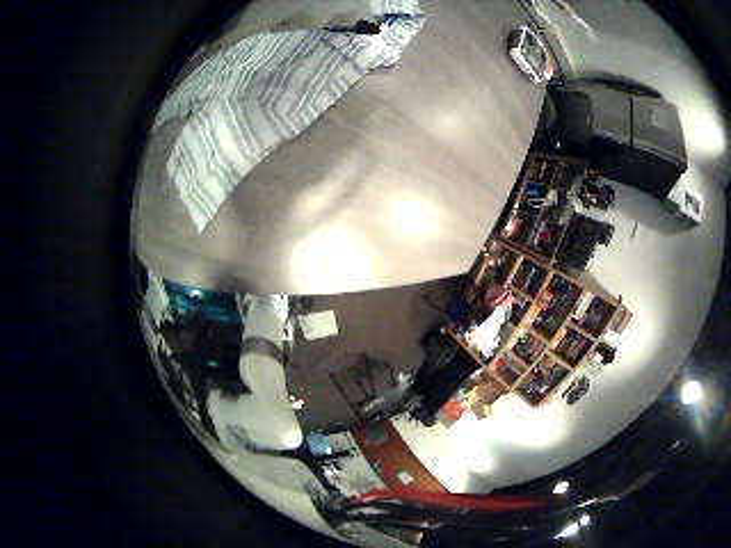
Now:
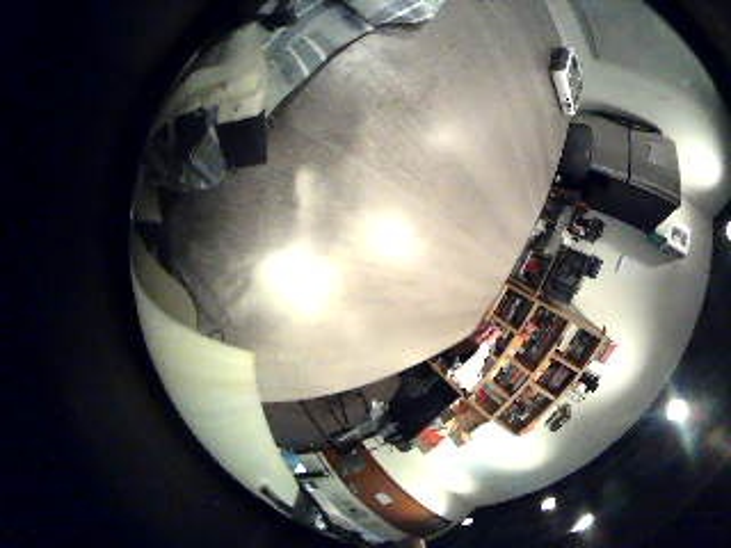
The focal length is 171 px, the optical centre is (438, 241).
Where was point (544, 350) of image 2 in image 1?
[561, 319]
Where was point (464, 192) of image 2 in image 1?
[431, 146]
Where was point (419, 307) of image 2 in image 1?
[411, 222]
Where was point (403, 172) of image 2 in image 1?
[390, 137]
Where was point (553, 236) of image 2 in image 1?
[566, 205]
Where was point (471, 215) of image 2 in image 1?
[440, 161]
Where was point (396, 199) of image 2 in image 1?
[388, 151]
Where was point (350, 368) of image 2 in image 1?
[366, 265]
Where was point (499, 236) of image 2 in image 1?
[471, 180]
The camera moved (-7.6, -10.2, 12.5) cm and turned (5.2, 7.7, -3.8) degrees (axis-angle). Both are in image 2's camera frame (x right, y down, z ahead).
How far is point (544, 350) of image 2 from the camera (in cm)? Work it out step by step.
Same point in image 1: (561, 319)
Lens distortion: too large to triangulate
Depth by eye ≈ 144.3 cm
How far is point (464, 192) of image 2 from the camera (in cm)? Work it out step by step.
Same point in image 1: (431, 146)
Lens distortion: too large to triangulate
Depth by eye ≈ 19.8 cm
